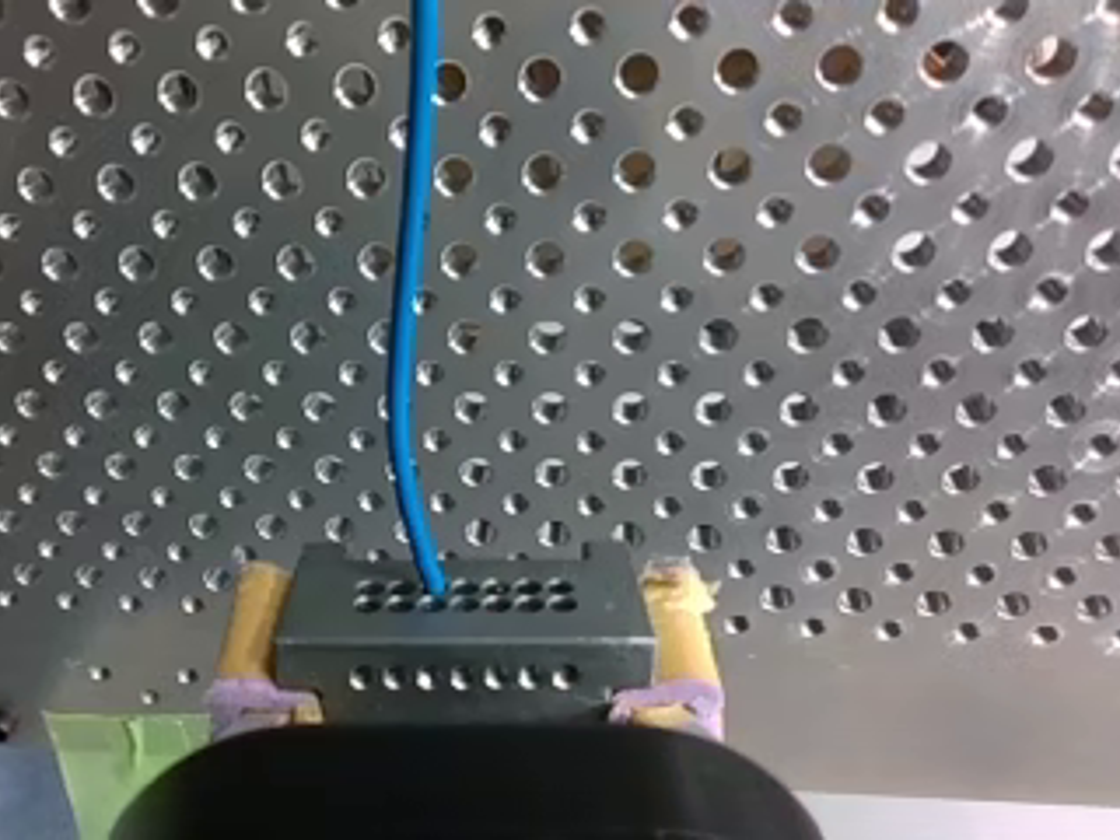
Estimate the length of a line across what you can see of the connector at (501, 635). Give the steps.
Physical size ≈ 3.8 cm
Edges: (278, 635), (649, 635)
Apparent size = 649 - 278 = 371 px
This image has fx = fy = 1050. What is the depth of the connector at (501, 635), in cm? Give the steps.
Distance from the camera = focal length * physical size / apparent size = 1050 * 3.8 / 371 = 10.8 cm
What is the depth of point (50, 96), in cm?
23.5
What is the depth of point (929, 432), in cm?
25.4
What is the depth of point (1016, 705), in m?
0.296
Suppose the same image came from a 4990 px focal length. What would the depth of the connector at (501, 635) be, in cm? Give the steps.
Distance from the camera = focal length * physical size / apparent size = 4990 * 3.8 / 371 = 51.1 cm
